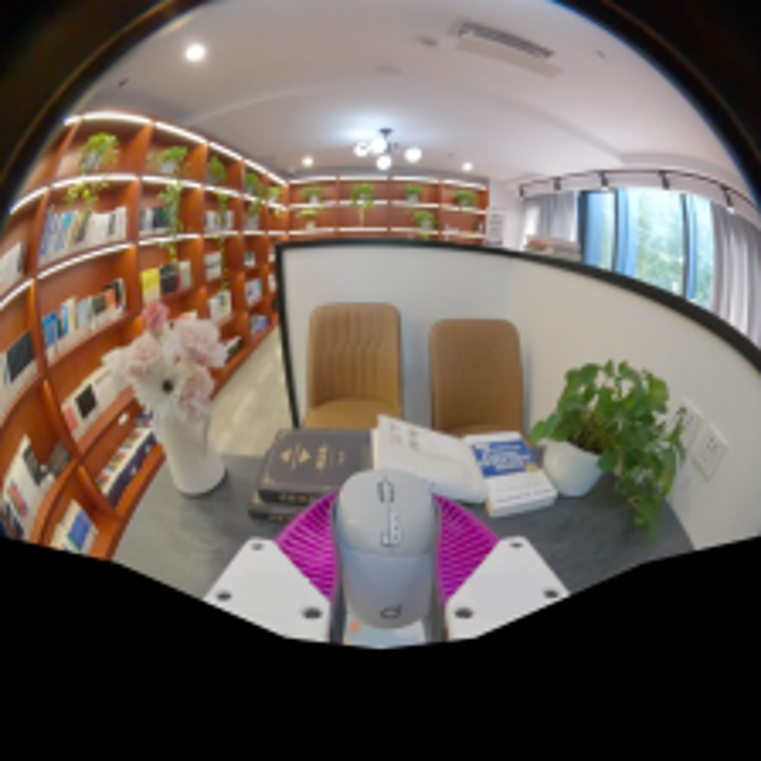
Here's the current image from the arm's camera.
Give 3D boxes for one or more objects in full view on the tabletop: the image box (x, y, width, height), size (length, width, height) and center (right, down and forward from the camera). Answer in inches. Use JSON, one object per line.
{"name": "blue and white book", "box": [462, 431, 95, 85], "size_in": [8.0, 5.7, 1.2], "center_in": [9.9, 7.3, 21.3]}

